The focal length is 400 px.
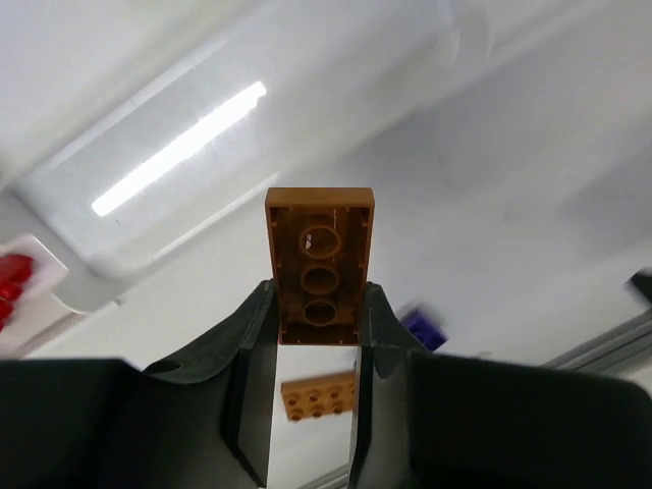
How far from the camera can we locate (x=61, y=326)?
0.27 m

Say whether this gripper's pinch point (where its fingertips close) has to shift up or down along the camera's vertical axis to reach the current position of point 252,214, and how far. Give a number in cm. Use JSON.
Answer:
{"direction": "up", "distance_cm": 3.7}

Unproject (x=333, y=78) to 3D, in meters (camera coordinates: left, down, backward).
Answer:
(-0.004, -0.092, -0.216)

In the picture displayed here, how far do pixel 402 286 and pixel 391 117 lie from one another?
0.373ft

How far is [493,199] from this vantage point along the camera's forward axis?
257 millimetres

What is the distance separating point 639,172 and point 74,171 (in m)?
0.35

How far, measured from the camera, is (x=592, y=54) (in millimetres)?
225

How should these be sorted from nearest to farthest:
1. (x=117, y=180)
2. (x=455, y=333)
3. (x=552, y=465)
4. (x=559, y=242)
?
(x=552, y=465) < (x=117, y=180) < (x=559, y=242) < (x=455, y=333)

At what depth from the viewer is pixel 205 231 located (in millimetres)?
248

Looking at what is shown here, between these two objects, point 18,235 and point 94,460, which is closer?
point 94,460

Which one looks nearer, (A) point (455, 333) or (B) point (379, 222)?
(B) point (379, 222)

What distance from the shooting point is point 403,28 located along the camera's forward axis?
209 millimetres

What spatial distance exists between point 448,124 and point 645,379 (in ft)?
0.91

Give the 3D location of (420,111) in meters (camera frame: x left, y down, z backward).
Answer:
(-0.054, -0.079, -0.230)

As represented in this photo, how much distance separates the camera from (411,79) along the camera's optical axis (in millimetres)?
220

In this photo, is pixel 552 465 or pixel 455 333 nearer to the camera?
pixel 552 465

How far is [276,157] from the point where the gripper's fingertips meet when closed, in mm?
109

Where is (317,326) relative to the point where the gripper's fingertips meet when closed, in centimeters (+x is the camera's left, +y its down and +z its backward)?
(-0.4, 0.3, 4.9)

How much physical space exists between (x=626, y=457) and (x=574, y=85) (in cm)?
25.9

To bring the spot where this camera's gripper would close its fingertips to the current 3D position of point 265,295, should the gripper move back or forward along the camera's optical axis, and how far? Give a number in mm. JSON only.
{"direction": "back", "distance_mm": 27}

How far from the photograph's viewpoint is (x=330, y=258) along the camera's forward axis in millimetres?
127

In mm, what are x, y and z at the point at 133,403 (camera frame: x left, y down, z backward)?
(16, 13, -32)

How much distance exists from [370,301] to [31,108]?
0.696 feet

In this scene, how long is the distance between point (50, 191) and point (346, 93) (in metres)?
0.18

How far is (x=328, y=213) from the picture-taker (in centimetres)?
11.7

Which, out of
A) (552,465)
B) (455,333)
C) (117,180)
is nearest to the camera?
(552,465)

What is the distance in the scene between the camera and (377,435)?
1.20 inches
